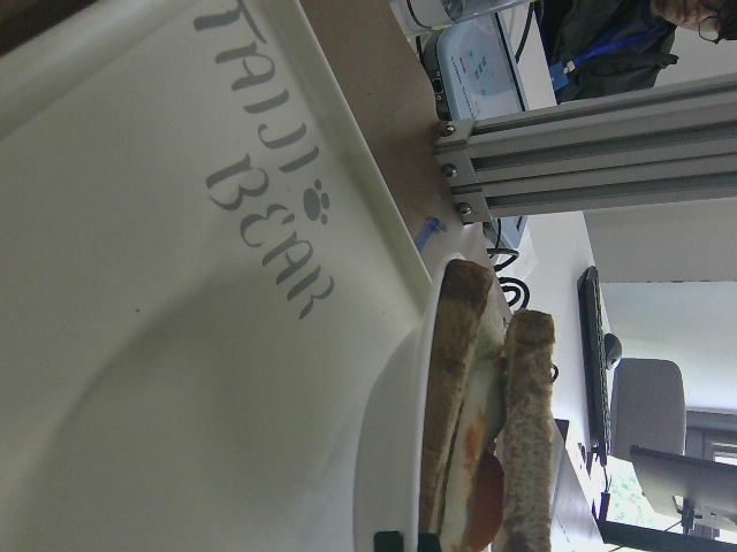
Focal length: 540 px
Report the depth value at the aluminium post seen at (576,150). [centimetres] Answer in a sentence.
Along the camera's viewing axis, the aluminium post seen at (576,150) is 32.1 cm out.
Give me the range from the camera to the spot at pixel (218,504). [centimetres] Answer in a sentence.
The camera sees the spot at pixel (218,504) at a depth of 19.2 cm.
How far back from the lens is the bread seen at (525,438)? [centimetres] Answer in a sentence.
The bread seen at (525,438) has a depth from the camera of 18.6 cm.
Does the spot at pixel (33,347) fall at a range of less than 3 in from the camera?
no
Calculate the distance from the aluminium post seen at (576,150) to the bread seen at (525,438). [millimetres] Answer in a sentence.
A straight line from the aluminium post seen at (576,150) to the bread seen at (525,438) would be 203 mm long.
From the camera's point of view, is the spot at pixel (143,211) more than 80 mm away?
yes
